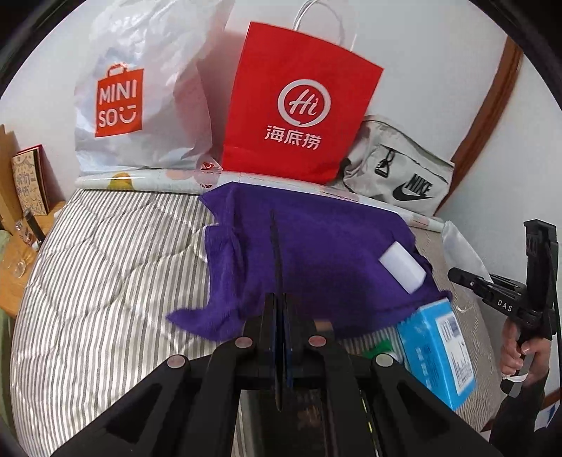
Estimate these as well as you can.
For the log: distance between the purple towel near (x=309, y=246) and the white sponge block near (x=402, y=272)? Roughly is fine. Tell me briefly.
Best guess: 6 inches.
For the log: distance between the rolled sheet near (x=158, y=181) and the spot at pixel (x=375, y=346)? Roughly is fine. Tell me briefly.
Best guess: 15 inches.
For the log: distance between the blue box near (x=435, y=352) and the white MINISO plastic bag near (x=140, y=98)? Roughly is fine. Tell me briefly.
Best guess: 19 inches.
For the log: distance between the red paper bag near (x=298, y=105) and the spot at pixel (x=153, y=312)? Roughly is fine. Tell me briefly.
Best guess: 14 inches.
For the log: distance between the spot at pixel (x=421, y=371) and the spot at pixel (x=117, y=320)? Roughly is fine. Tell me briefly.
Best guess: 14 inches.
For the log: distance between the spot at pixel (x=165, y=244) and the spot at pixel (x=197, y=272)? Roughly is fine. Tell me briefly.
Best guess: 2 inches.
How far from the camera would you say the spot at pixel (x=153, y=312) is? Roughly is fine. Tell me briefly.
Roughly 7 inches from the viewpoint.
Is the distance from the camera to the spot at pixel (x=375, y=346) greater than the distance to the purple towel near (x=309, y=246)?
no
